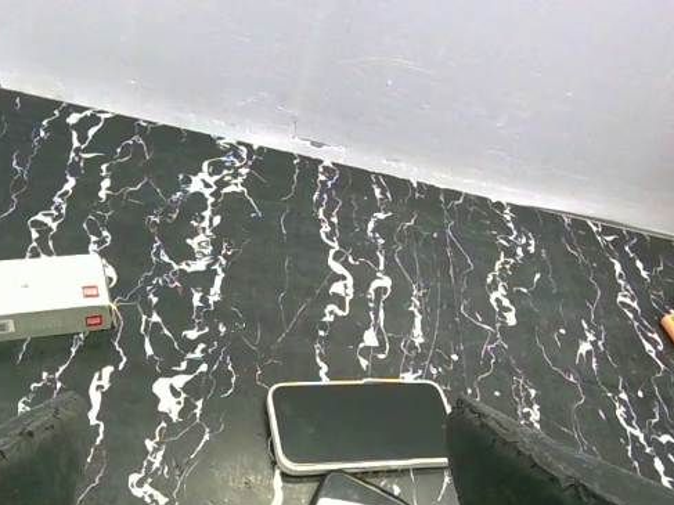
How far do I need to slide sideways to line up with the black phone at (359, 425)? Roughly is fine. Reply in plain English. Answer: 7 centimeters to the right, roughly.
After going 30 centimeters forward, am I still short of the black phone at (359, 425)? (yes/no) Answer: no
